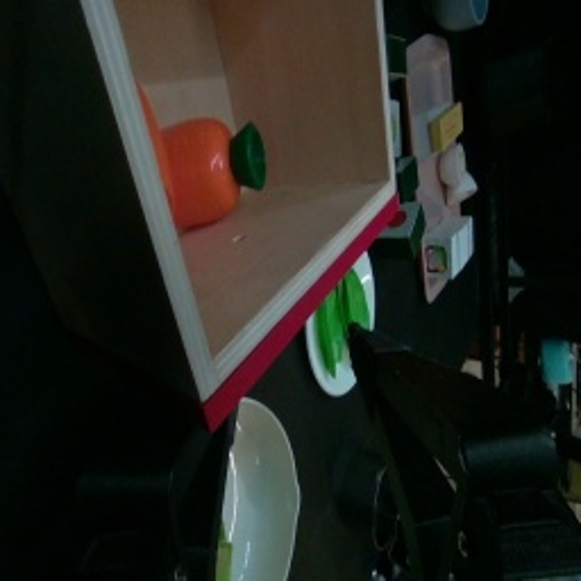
Operator: Depth of point 473,464 from the viewer? Use a full sentence.
Robot: From the lens, point 473,464 is about 7.1 cm away.
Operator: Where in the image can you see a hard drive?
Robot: I can't spot any hard drive.
Operator: Measure the white plate at 264,480 to point 89,548, straight line. Use a full sentence.
Robot: A string stretched from the white plate at 264,480 to point 89,548 would measure 14.3 cm.
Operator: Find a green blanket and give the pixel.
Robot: There isn't a green blanket in this view.
